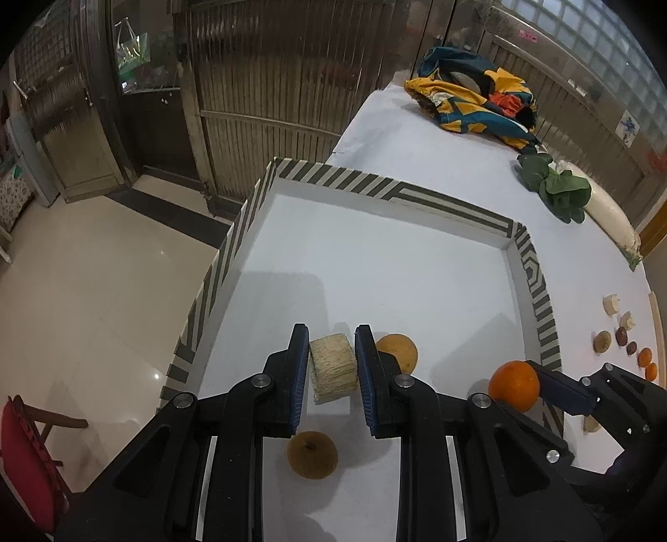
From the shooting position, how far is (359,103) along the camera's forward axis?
0.571 meters

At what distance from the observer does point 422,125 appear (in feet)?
1.086

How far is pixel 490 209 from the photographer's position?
0.785 ft

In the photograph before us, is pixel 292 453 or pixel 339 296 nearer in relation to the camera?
pixel 292 453

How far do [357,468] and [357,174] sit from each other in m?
0.191

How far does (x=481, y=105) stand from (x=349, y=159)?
285 millimetres

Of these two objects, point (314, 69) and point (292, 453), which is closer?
point (292, 453)

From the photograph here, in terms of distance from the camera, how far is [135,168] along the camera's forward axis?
4.048 ft

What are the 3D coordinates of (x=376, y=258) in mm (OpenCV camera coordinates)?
(33, -10, 180)

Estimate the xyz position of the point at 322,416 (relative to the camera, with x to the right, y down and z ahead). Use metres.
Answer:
(-0.004, 0.077, 0.122)

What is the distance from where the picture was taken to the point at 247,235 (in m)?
0.162

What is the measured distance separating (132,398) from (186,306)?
1.587 ft

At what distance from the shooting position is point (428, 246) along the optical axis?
0.193 m

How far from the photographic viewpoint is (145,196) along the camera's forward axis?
49.07 inches

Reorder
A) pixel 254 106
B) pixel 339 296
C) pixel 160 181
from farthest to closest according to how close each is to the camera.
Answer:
1. pixel 160 181
2. pixel 254 106
3. pixel 339 296

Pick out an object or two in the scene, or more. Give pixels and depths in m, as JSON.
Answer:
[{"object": "tan block", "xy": [334, 367], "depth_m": 0.110}, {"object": "striped tray", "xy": [392, 190], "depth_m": 0.182}]

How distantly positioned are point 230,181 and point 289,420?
1.123 m

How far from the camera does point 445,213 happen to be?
0.605 ft
